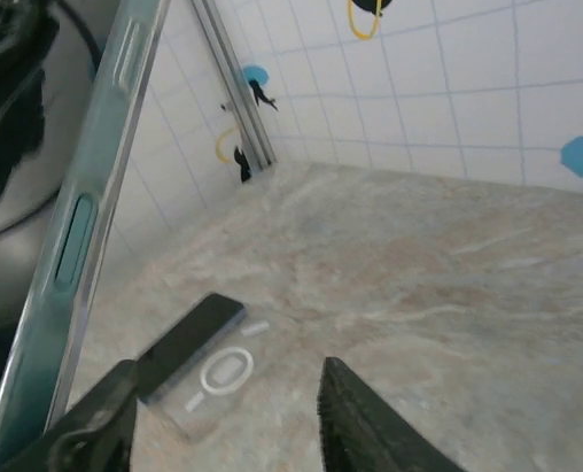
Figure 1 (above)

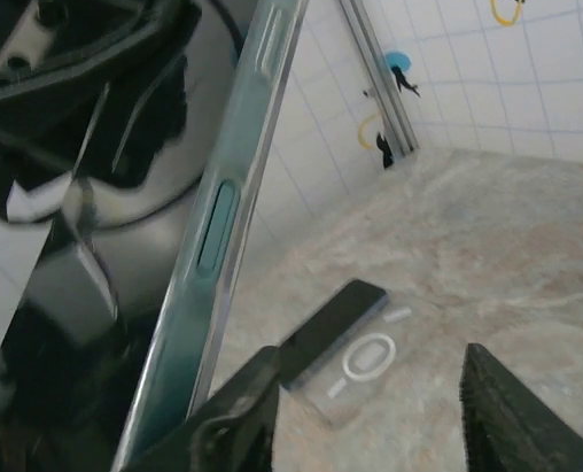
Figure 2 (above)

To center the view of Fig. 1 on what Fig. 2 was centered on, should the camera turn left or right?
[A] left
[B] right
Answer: A
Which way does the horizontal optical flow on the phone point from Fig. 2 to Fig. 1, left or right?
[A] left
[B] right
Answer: A
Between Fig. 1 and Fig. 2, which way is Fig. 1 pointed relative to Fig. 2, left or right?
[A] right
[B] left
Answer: A
